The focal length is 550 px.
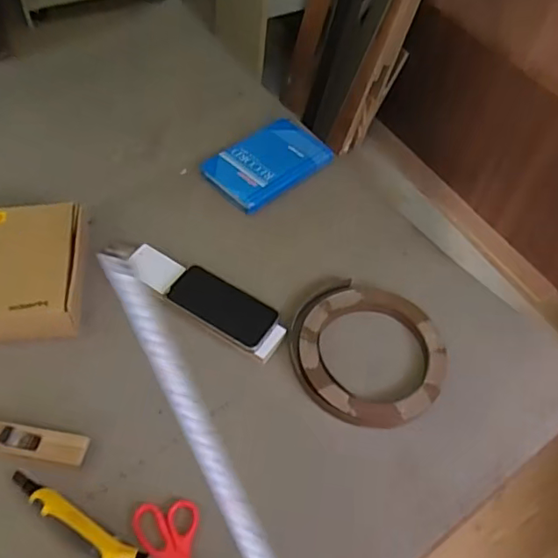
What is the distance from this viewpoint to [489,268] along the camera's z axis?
1718 mm

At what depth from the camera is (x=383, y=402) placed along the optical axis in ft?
2.48

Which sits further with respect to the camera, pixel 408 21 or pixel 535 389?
pixel 408 21

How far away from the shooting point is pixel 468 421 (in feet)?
2.49

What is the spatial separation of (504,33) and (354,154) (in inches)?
23.28

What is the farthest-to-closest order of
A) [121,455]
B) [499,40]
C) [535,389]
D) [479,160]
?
[479,160] > [499,40] > [535,389] > [121,455]

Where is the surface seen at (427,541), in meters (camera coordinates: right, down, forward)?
(0.183, 0.323, 0.681)

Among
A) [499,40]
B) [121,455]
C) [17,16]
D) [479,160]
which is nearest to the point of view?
[121,455]

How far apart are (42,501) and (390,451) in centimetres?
43.4

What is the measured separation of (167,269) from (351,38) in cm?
118.4

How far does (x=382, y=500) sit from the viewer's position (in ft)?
2.34

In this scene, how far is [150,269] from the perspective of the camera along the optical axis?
83.2 cm

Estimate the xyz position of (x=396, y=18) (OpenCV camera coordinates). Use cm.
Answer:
(34.6, -76.8, 163.3)

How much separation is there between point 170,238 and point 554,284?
49.81 inches

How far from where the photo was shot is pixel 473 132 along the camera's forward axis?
5.762 feet

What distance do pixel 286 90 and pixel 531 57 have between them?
2.889 feet

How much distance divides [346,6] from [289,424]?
1.36 m

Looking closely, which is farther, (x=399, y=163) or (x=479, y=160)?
(x=399, y=163)

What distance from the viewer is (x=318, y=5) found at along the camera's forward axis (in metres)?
1.88

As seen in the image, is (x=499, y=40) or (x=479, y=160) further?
(x=479, y=160)

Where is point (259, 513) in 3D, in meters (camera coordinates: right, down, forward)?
(-0.027, 0.317, 0.747)

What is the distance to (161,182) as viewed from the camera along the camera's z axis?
1015 mm

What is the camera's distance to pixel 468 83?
1725 mm
